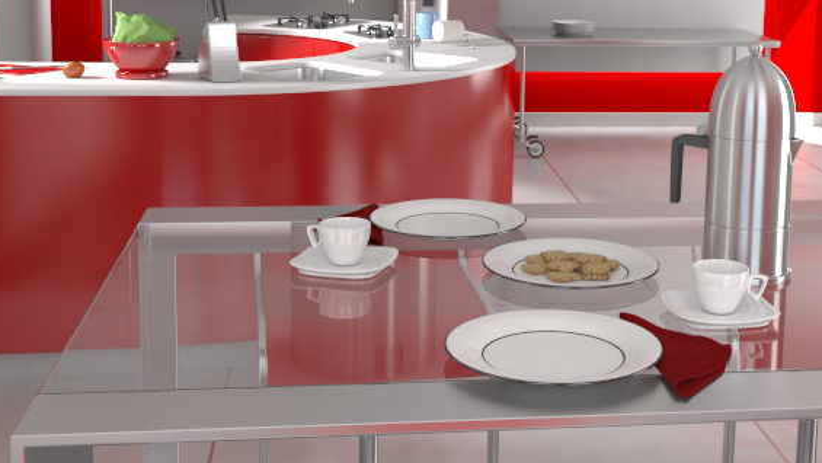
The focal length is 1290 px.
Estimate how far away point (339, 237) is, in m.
1.546
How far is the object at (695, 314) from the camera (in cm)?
142.4
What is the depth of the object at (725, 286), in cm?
141.6
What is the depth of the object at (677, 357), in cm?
129.7
